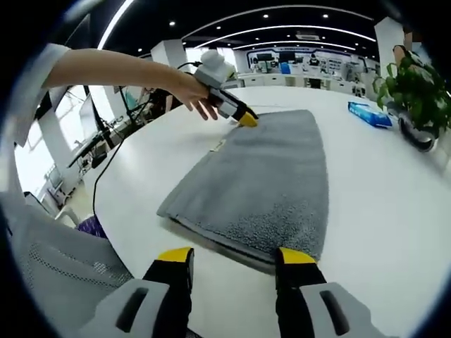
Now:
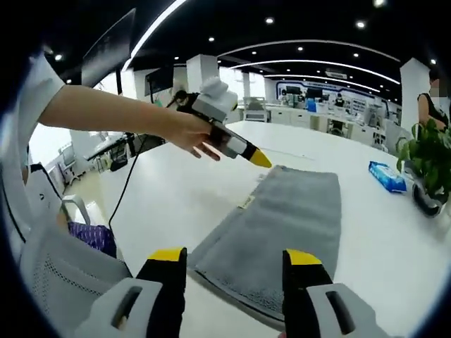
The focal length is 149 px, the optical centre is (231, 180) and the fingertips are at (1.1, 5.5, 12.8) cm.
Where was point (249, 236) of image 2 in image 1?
[223, 174]
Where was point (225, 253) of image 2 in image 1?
[198, 193]
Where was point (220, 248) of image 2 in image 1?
[193, 189]
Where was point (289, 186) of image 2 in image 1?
[261, 126]
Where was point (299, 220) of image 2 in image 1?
[274, 150]
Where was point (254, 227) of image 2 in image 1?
[228, 165]
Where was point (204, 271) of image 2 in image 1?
[175, 215]
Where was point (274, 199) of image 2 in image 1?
[246, 138]
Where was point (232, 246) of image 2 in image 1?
[206, 186]
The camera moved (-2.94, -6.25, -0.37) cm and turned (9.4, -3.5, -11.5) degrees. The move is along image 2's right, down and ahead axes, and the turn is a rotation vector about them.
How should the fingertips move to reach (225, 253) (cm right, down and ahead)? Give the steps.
Same point in image 1: (198, 193)
Lens distortion: too large to triangulate
Depth ≈ 19.3 cm
Right of the camera ≈ -0.9 cm
Down from the camera ≈ 10.3 cm
Offset = (right, down, depth) − fingertips = (-0.9, 10.3, 19.3) − (1.1, 5.5, 12.8) = (-2.0, 4.8, 6.5) cm
Between the fingers? no
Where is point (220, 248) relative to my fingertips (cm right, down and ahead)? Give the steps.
Same point in image 1: (193, 189)
Lens distortion: too large to triangulate
Depth ≈ 20.0 cm
Right of the camera ≈ -1.7 cm
Down from the camera ≈ 9.8 cm
Offset = (right, down, depth) − fingertips = (-1.7, 9.8, 20.0) − (1.1, 5.5, 12.8) = (-2.8, 4.3, 7.2) cm
Between the fingers? no
